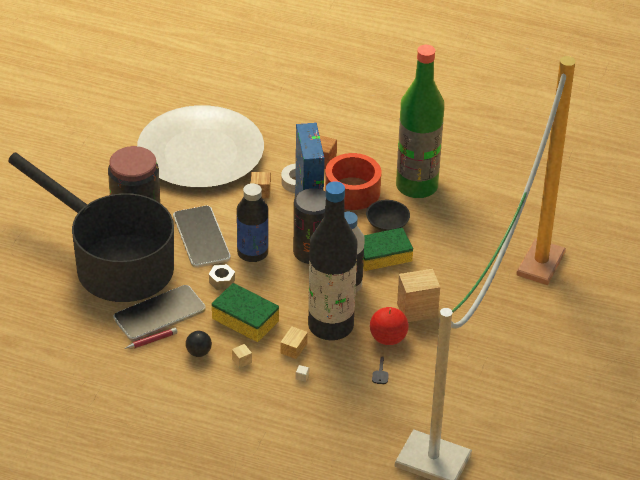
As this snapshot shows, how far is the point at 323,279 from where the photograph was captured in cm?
315.1

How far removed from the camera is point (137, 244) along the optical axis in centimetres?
339.5

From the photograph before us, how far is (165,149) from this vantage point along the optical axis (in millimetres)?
3581

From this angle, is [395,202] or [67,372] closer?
[67,372]

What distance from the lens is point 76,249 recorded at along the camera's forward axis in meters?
3.27

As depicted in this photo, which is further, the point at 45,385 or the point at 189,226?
the point at 189,226

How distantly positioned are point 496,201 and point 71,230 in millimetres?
751

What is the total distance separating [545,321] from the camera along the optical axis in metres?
3.28

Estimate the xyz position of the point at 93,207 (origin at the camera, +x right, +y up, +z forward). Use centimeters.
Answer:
(-38.4, 5.5, 334.4)

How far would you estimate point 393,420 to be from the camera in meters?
3.12

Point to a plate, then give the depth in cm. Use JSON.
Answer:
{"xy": [203, 145], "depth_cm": 359.2}

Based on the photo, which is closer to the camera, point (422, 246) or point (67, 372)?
point (67, 372)

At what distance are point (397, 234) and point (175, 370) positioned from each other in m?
0.47

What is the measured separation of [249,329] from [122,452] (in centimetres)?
31.4

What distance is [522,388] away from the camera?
3171 millimetres

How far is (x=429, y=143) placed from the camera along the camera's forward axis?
3.42 meters

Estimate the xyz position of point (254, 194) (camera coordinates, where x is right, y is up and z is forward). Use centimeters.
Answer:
(-10.9, 7.6, 328.8)

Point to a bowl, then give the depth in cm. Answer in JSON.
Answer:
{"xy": [387, 215], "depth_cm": 346.2}

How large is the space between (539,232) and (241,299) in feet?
1.69
